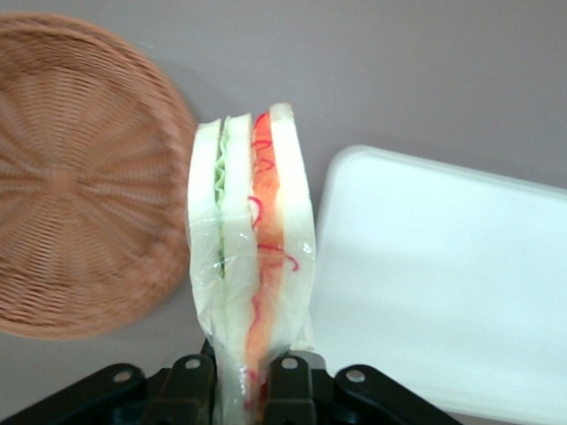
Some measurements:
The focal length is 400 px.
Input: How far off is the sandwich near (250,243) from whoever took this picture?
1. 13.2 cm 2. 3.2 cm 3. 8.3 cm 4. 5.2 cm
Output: 1.
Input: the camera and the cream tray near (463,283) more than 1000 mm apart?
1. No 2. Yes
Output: 1.
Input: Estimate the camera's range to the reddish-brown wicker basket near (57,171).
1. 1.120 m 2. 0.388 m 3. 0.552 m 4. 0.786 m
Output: 2.
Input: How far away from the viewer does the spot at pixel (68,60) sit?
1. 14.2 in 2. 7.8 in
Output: 1.
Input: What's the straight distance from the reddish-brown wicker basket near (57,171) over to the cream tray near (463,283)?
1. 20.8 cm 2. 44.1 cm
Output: 2.
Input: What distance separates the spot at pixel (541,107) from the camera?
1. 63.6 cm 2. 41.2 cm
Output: 2.
